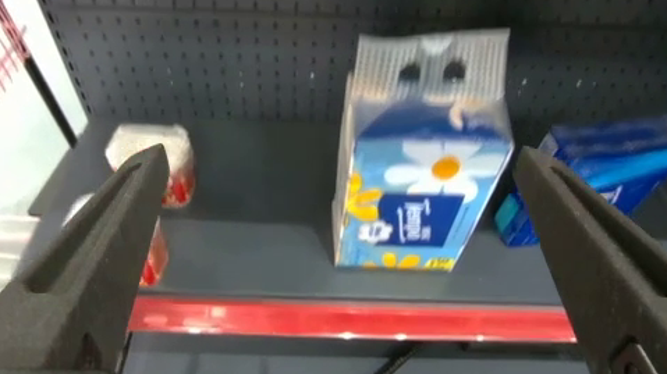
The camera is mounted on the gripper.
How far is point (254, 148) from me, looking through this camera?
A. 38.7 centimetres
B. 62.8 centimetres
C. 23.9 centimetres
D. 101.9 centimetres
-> B. 62.8 centimetres
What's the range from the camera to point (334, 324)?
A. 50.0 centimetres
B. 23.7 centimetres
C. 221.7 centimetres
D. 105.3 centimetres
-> A. 50.0 centimetres
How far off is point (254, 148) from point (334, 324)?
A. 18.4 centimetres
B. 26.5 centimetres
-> B. 26.5 centimetres
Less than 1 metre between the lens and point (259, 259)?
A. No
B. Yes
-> B. Yes
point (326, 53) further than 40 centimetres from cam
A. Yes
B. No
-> A. Yes
